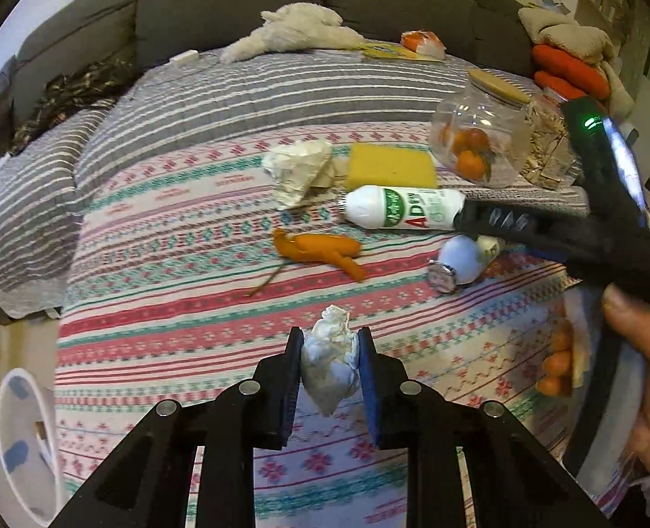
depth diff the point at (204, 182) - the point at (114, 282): 2.8 inches
